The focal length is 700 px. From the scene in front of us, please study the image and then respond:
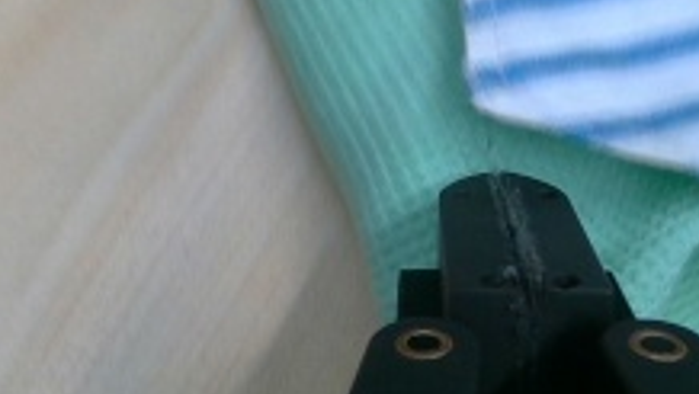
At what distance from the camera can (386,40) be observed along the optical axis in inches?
4.21

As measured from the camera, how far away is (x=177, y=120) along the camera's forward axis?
142 millimetres

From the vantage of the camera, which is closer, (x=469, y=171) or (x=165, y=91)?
(x=469, y=171)

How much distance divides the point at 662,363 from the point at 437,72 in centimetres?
5.6

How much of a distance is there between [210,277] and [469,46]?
0.063 metres

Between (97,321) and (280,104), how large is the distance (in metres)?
0.053

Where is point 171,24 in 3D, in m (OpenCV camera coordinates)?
(-0.036, -0.036, 0.150)

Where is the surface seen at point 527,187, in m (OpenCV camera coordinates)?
(0.025, -0.001, 0.094)

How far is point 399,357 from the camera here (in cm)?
6.9

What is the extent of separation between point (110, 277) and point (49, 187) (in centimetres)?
2.1

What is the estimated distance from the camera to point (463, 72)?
0.343 ft

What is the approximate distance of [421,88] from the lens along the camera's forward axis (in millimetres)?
103

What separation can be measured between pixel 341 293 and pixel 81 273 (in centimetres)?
4.6

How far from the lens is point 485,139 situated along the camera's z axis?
0.101 meters

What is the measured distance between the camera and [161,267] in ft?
0.433

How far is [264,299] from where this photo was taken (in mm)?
130

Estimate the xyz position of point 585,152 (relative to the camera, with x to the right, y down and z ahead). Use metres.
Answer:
(0.036, -0.007, 0.104)

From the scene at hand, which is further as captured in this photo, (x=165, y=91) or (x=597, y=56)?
(x=165, y=91)

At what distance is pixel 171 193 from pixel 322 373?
44mm

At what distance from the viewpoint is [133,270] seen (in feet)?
0.432

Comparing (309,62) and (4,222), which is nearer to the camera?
(309,62)
